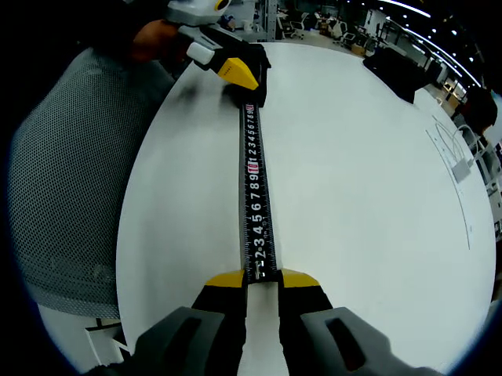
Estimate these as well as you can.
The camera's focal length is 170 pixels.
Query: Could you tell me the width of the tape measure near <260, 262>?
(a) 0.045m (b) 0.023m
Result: b
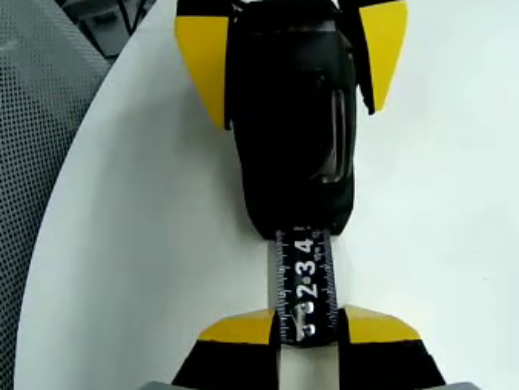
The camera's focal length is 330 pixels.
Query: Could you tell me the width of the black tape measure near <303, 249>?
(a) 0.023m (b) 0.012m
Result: a
